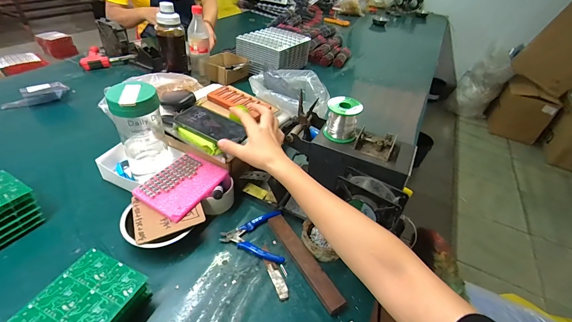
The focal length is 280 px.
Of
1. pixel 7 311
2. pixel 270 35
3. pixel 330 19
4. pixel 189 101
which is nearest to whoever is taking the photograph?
pixel 7 311

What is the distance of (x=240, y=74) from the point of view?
1101 millimetres

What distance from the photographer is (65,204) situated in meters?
0.550

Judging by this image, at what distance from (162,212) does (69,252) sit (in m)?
0.169

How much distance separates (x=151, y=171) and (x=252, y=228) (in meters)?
0.264

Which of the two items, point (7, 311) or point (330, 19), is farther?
point (330, 19)

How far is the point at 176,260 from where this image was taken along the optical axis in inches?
19.32

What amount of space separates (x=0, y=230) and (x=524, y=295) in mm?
1920

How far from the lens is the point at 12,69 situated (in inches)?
81.11

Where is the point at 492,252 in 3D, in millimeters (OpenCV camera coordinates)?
(1011, 450, 1389)

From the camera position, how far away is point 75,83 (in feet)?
3.267

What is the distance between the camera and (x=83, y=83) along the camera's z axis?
0.998 meters

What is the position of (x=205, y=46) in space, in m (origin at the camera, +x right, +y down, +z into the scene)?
(-0.264, -0.373, 0.925)

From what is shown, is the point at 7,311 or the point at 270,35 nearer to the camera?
the point at 7,311

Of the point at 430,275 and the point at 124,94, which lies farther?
the point at 124,94

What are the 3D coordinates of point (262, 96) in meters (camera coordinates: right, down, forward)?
(-0.060, -0.163, 0.721)

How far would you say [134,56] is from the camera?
43.41 inches

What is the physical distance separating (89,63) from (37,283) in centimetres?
87.7

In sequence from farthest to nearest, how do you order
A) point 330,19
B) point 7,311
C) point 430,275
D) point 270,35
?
point 330,19
point 270,35
point 7,311
point 430,275

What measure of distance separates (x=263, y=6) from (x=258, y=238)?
222.1cm

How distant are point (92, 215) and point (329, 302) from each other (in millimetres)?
464

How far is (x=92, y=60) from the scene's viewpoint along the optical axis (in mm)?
1039

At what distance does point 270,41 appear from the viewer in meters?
1.159
